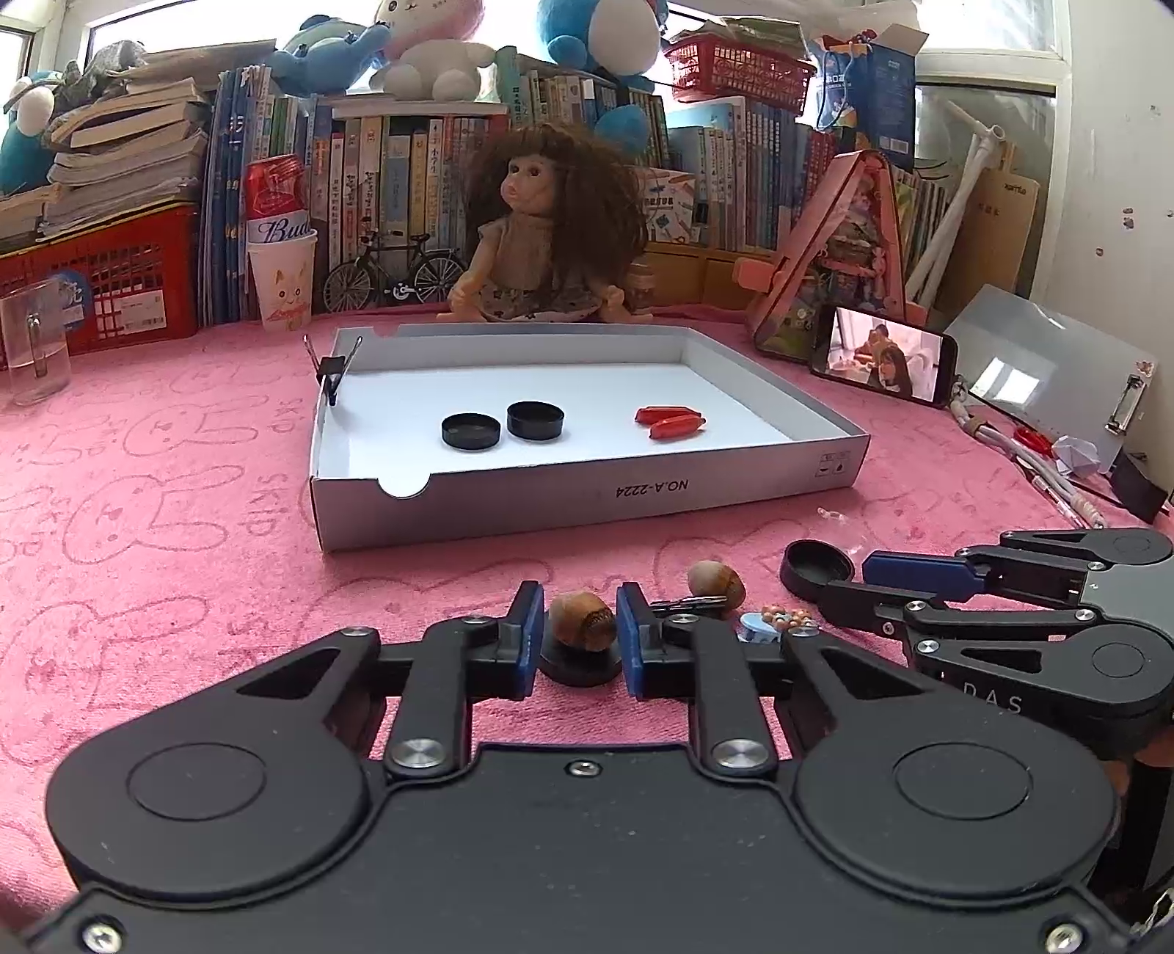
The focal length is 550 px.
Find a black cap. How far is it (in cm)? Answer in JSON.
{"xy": [580, 668], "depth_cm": 16.7}
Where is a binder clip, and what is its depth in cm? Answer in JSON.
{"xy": [332, 368], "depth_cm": 29.6}
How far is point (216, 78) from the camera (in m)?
0.387
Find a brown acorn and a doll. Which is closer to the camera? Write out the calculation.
Brown acorn: pixel (584, 621), depth ≈ 16.2 cm
Doll: pixel (551, 228), depth ≈ 52.4 cm
Depths: 16.2 < 52.4
Closer to the camera: brown acorn
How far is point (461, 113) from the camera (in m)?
0.529
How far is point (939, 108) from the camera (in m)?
0.700
